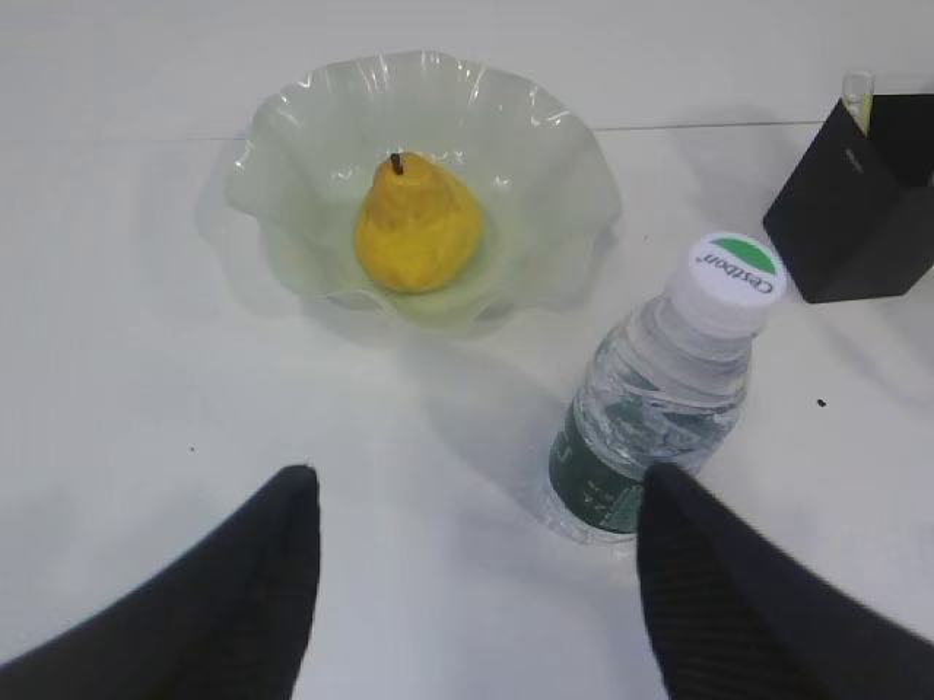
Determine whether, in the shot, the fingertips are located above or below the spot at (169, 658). The fingertips appear above the spot at (169, 658) in the shot.
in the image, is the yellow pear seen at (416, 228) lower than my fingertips No.
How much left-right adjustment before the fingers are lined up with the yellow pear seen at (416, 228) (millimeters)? Roughly 31 millimeters left for the yellow pear seen at (416, 228).
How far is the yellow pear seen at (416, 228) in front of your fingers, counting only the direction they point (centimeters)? 26.8 centimeters from the fingertips.
